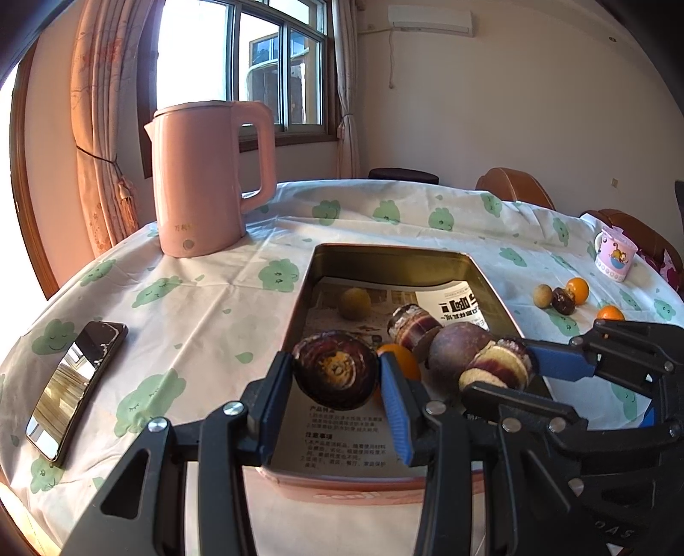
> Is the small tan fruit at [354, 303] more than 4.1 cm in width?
No
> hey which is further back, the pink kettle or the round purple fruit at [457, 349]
The pink kettle
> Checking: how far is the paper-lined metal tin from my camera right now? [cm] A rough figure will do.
Approximately 24 cm
